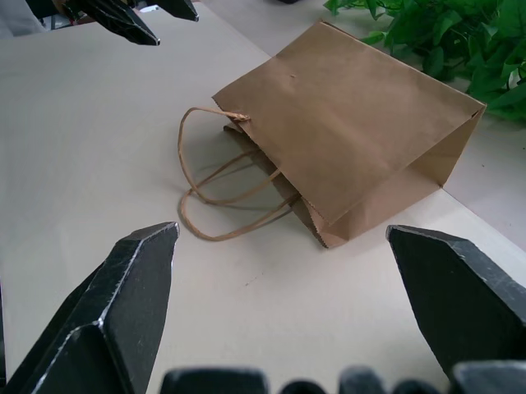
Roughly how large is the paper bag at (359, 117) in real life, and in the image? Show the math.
Actual size ≈ 19.6 cm
Edge pixels: (301, 36), (419, 199)
Size in pixels = sqrt((419 - 301)^2 + (199 - 36)^2) = 201 px
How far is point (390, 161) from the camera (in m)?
0.225
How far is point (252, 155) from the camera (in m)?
0.327
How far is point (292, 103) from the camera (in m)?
0.287
